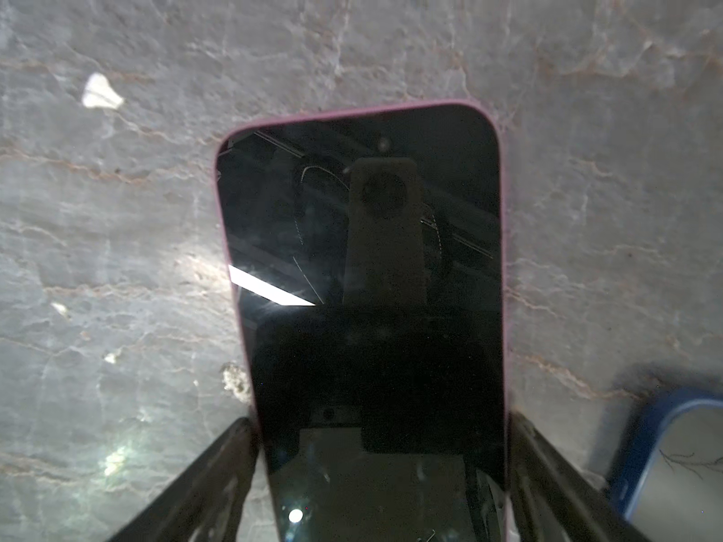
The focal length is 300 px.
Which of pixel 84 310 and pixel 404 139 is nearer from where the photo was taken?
pixel 404 139

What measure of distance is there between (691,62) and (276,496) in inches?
6.41

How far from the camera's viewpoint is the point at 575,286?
87mm

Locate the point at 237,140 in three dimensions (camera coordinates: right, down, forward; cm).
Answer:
(-3.2, -3.2, 8.2)

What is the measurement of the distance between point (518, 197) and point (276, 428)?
0.307 feet

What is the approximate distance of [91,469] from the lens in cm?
10.7

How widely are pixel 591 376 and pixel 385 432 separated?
6.5 centimetres

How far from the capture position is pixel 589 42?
74mm

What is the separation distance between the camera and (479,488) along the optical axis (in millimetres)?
91

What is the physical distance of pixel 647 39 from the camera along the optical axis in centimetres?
7.3

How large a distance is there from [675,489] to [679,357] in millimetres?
36

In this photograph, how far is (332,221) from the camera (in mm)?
81

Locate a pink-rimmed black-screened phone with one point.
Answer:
[359, 235]

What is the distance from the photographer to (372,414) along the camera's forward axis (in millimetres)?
89

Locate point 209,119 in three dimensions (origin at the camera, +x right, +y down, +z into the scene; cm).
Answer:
(-4.0, -3.8, 8.3)

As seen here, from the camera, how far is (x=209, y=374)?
0.10 metres

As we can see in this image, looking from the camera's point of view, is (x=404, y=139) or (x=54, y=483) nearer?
(x=404, y=139)
